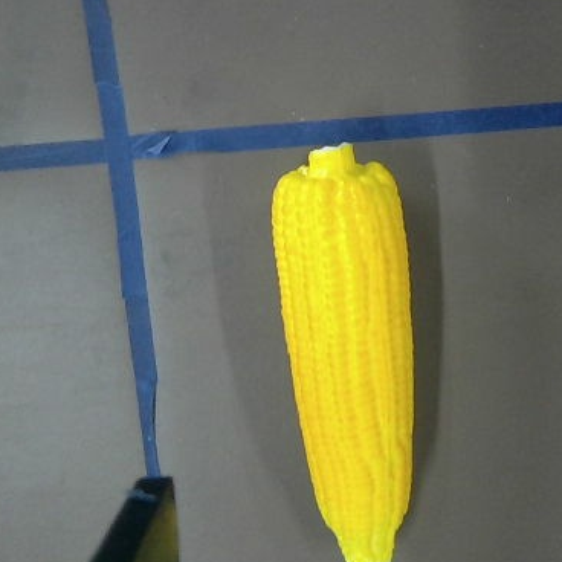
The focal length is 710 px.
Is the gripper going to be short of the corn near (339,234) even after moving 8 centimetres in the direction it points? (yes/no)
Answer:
Yes.
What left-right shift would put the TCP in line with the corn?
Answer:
Left 1.1 centimetres.
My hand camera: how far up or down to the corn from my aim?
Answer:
Up 4.7 centimetres.
